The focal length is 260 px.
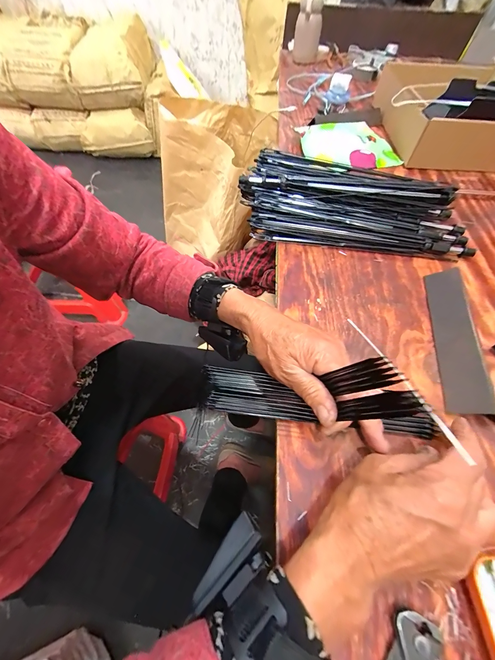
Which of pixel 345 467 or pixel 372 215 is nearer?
pixel 345 467

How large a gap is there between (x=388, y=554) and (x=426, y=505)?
0.039 m

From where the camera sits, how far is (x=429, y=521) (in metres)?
0.164

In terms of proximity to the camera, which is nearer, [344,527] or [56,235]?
[344,527]

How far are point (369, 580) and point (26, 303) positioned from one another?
1.096 ft

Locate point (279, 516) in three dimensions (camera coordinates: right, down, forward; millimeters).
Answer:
(27, 157, 219)

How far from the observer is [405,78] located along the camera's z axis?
0.660 meters

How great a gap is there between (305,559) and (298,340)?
0.512 ft

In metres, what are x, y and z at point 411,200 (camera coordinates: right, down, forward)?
(0.255, -0.202, 0.403)

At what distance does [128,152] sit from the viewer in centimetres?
219.3

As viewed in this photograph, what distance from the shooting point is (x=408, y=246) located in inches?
15.39

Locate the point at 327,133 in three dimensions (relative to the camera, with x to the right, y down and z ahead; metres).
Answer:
(0.174, -0.426, 0.563)

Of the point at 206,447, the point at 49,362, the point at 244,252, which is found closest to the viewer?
the point at 49,362

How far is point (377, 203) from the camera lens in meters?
0.407

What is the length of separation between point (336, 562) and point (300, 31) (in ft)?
4.629

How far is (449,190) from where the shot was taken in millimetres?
402

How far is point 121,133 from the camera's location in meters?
2.111

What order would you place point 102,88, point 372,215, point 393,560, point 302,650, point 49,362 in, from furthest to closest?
point 102,88
point 372,215
point 49,362
point 393,560
point 302,650

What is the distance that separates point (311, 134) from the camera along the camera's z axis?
1.848 feet

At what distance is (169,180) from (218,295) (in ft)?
2.416

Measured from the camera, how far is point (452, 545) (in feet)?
0.531

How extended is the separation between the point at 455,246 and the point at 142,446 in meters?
1.049

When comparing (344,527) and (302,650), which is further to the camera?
(344,527)
